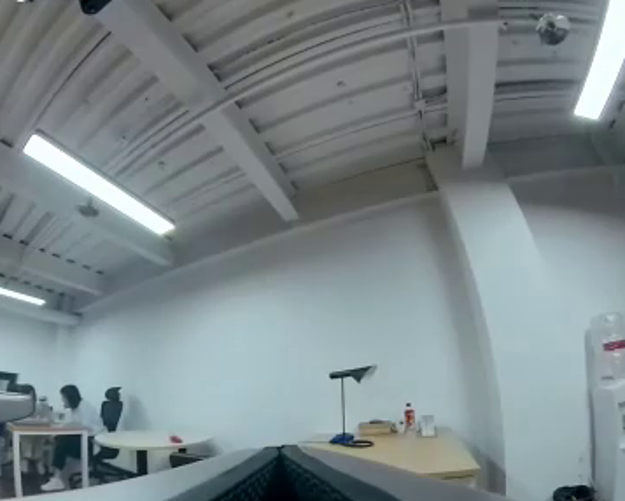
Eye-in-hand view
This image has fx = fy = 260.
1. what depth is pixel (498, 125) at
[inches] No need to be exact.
It's roughly 83 inches from the lens.
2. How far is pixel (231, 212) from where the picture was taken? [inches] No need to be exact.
Maybe 114 inches.
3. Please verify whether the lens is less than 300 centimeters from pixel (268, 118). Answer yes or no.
yes
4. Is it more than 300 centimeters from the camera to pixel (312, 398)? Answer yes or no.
no
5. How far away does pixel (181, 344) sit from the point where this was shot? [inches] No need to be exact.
Estimated at 103 inches.
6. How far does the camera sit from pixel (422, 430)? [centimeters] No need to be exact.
I'd say 134 centimeters.
